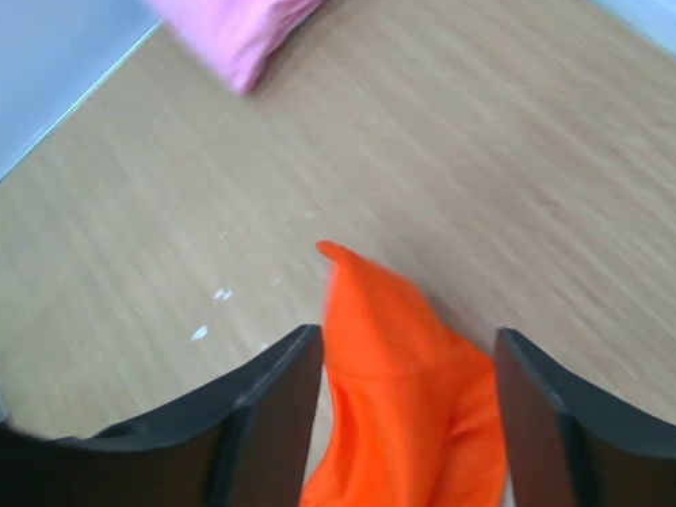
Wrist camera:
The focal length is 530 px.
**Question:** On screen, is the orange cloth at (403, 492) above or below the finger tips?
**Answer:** The orange cloth at (403, 492) appears below the finger tips in the photo.

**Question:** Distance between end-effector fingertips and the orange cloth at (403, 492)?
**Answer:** Distance is 0.258 meters.

